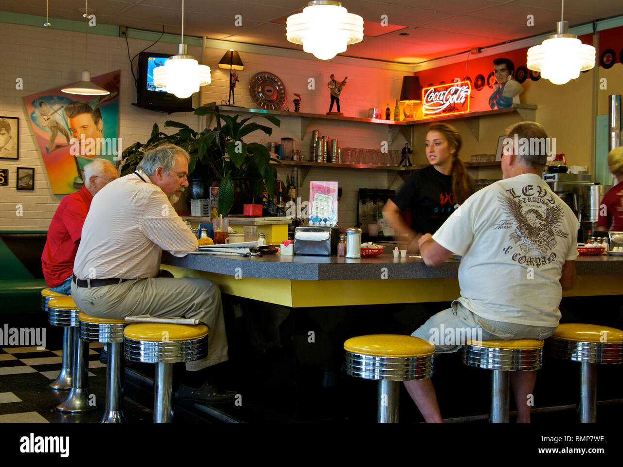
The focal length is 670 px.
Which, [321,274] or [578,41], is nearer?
[321,274]

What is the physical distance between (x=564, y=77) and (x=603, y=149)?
107 inches

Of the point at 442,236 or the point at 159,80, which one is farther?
the point at 159,80

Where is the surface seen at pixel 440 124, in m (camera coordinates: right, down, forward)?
(0.79, -0.67, 4.15)

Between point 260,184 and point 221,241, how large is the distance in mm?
2291

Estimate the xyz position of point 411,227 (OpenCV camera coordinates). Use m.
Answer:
(0.63, -0.04, 4.25)

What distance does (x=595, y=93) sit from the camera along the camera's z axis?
277 inches

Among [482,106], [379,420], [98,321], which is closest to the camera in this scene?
[379,420]

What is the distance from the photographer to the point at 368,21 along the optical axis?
23.9 feet

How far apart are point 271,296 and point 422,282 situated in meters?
0.79

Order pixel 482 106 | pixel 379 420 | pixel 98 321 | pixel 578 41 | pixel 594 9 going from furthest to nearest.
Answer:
pixel 482 106, pixel 594 9, pixel 578 41, pixel 98 321, pixel 379 420

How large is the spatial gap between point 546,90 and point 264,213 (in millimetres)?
3594

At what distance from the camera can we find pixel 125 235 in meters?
3.58

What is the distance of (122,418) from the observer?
3.60m

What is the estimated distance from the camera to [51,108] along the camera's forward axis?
7.56 metres

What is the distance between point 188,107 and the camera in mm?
7966

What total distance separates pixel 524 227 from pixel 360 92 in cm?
659

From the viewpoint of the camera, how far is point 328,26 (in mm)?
3842

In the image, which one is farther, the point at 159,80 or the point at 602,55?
the point at 602,55

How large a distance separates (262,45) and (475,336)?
6439 mm

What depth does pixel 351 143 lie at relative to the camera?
913 centimetres

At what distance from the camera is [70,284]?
441 centimetres

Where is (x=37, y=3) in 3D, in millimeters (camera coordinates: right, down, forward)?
(-2817, -2362, 6920)
